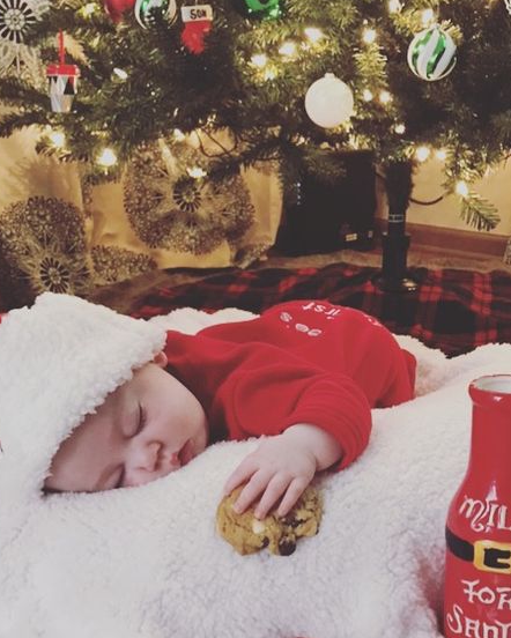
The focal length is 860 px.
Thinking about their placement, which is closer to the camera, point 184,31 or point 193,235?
point 184,31

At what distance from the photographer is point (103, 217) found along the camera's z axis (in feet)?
7.86

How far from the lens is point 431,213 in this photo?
282 cm

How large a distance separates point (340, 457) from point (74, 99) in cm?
121

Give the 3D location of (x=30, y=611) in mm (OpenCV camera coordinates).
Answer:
(-204, 266, 779)

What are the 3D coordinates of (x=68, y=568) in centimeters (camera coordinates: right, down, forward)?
(-17, 23, 78)

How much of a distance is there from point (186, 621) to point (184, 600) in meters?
0.02

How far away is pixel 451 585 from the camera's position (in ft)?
2.13

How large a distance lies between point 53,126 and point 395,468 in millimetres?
1257

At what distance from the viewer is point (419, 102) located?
151 centimetres

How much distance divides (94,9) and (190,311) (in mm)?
709

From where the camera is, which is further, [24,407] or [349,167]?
[349,167]

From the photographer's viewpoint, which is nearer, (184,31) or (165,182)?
(184,31)

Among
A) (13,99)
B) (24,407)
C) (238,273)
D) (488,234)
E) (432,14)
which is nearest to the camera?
(24,407)

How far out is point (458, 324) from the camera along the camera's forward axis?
177cm

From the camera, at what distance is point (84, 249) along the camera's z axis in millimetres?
2329

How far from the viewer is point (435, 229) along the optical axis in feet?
9.21

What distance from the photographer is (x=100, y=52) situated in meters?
1.70

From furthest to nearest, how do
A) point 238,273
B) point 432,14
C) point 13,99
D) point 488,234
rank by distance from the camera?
1. point 488,234
2. point 238,273
3. point 13,99
4. point 432,14

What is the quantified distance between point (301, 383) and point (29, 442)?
269 mm

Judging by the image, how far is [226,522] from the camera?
75 centimetres

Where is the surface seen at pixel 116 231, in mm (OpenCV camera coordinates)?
(-380, -237, 2408)

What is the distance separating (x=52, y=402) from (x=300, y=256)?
1.85 meters
